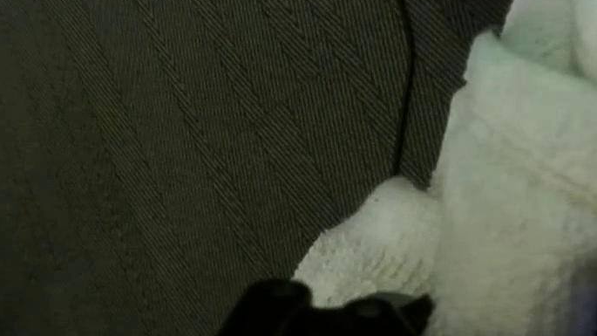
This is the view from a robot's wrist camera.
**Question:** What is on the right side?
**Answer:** It is a crumpled white cloth that looks like a towel.

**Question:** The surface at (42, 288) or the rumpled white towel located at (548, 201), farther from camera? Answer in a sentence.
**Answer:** Of the surface at (42, 288) and the rumpled white towel located at (548, 201), the more distant from the viewpoint is the surface at (42, 288).

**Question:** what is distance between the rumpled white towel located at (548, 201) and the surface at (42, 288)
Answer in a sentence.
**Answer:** The rumpled white towel located at (548, 201) and the surface at (42, 288) are 1.59 m apart.

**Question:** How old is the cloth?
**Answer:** I can't tell its age from the photo.

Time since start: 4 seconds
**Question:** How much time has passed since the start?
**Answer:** 4 seconds have passed since the start.

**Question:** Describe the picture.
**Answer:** A crumpled white cloth lies on a dark, striped textured surface, with a thin dark cord-like line beside it and dark gripper parts at the bottom edge.

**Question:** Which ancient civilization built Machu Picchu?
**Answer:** The Inca

